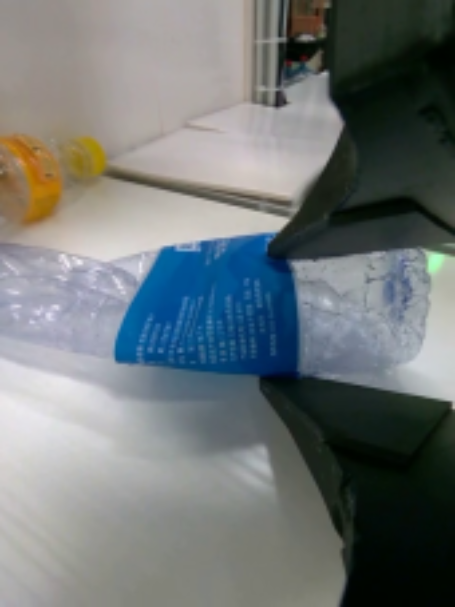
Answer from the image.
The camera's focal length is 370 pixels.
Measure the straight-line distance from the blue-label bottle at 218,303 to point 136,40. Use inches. about 13.4 inches
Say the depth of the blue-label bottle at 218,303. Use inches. about 5.1 inches
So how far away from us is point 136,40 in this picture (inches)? about 13.7 inches
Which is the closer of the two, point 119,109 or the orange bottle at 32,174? the orange bottle at 32,174
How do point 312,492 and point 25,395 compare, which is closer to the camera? point 312,492
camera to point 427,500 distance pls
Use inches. about 2.4 inches
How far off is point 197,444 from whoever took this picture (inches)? about 5.3 inches
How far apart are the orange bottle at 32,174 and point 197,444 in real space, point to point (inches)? about 8.6 inches
